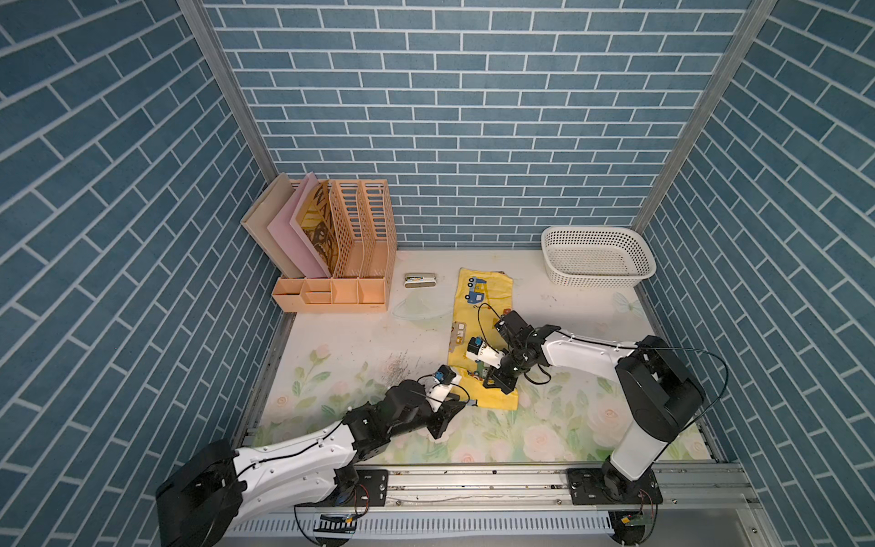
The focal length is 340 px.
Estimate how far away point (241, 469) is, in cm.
44.9
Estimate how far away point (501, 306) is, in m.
1.053
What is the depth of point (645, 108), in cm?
89.0
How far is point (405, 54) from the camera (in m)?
0.786
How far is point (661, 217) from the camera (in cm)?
107.8
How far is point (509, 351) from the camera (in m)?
0.790
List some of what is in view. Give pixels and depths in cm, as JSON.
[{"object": "pink folder board", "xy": [281, 228], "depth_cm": 90.5}, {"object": "beige folder board", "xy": [259, 218], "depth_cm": 90.2}, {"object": "peach desk file organizer", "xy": [361, 280], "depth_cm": 102.9}, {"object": "yellow brown patterned book", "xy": [318, 219], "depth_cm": 102.0}, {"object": "white plastic mesh basket", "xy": [574, 255], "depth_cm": 121.2}, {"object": "aluminium base rail", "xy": [693, 487], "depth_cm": 77.2}]
